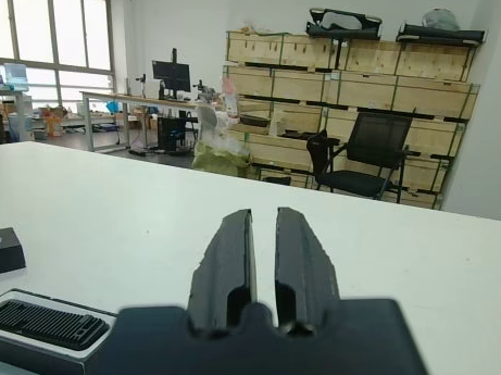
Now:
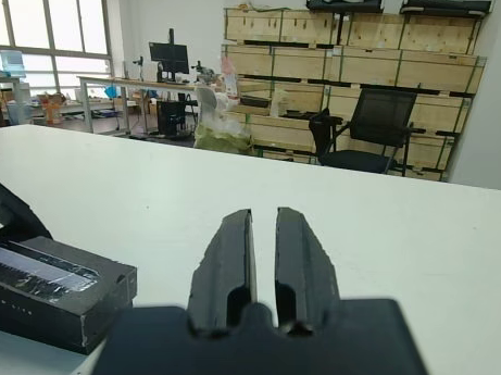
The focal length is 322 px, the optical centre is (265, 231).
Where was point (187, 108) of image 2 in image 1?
[187, 124]
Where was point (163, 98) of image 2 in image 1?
[164, 114]
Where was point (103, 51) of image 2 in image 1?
[107, 67]
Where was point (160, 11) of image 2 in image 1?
[164, 31]
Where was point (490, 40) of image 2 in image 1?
[483, 69]
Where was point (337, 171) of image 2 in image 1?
[332, 195]
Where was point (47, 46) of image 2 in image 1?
[51, 60]
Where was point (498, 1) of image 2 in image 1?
[491, 31]
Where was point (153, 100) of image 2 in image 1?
[154, 116]
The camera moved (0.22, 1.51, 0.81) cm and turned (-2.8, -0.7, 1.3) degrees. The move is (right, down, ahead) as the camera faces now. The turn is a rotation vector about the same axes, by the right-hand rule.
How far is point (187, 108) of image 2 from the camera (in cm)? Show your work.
Match in image 1: (187, 124)
Lens distortion: small
Corrected for the turn = (187, 124) rotated by (2.8, 0.7, -1.3) degrees = (187, 108)
Parallax in x = 187 - 187 = 0 px, too small to triangulate
Depth by eye ≈ 477.9 cm
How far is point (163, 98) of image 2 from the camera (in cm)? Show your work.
Match in image 1: (164, 114)
Lens distortion: small
Corrected for the turn = (164, 114) rotated by (2.8, 0.7, -1.3) degrees = (164, 99)
Parallax in x = 164 - 163 = 1 px, too small to triangulate
Depth by eye ≈ 449.5 cm
